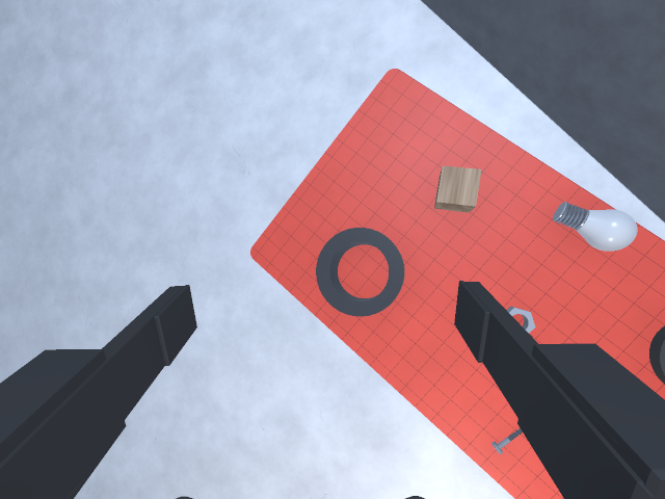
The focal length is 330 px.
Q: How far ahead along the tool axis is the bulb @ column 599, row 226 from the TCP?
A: about 24.0 cm
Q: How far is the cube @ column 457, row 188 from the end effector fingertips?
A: about 32.3 cm
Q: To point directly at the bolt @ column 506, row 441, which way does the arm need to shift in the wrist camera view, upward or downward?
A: down
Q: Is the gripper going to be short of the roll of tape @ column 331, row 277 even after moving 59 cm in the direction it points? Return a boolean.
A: false
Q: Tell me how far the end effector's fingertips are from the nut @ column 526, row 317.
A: about 36.4 cm
